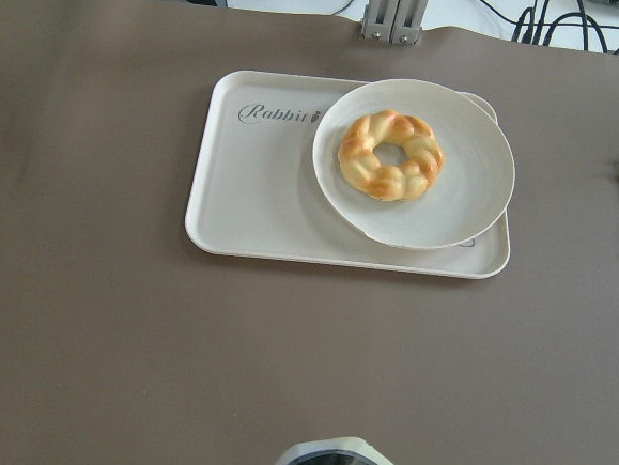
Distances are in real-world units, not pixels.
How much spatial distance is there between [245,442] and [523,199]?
356 mm

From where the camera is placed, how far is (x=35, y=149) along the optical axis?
1.653ft

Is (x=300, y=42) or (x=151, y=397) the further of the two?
(x=300, y=42)

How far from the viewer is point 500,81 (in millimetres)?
581

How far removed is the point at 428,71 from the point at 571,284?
0.283m

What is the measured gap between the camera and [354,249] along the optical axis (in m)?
0.472

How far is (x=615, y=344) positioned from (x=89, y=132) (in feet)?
1.803

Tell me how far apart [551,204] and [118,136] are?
45.1cm

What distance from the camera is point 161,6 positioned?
1.983 feet

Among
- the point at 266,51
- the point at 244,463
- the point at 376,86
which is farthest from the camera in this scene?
the point at 266,51

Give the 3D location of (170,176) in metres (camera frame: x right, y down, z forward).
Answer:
(-0.139, -0.056, 0.498)

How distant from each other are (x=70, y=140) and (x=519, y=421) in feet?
1.642

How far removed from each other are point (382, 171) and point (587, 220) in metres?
0.217

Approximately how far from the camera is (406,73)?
0.578m

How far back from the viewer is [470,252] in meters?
0.478

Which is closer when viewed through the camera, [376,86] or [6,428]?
[6,428]

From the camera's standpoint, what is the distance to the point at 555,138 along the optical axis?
54.9 cm

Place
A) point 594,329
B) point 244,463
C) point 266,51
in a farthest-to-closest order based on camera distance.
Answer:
1. point 266,51
2. point 594,329
3. point 244,463

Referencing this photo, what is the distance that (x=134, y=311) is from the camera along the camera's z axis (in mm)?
435

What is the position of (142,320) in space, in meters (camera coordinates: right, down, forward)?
(-0.146, 0.077, 0.432)

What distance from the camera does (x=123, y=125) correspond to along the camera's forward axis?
52.3 cm

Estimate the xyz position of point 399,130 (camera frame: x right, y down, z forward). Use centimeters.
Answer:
(9.1, -10.3, 50.7)

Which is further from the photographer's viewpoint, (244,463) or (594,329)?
(594,329)
